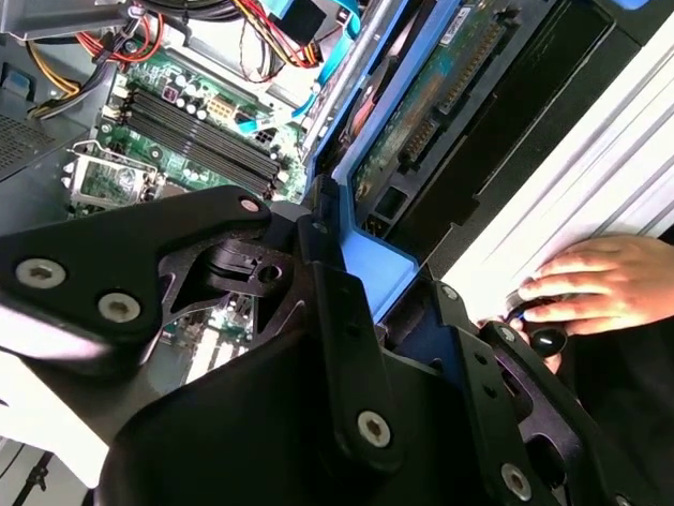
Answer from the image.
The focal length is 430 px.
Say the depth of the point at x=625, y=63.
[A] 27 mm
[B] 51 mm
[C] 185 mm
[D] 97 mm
[C]
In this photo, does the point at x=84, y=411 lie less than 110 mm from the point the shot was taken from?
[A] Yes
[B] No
[A]
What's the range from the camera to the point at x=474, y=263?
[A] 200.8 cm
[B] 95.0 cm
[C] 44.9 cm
[C]
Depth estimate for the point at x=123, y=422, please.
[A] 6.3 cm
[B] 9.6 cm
[A]
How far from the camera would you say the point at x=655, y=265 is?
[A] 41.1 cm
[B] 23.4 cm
[A]
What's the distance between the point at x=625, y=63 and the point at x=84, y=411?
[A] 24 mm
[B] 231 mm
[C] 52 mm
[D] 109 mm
[B]
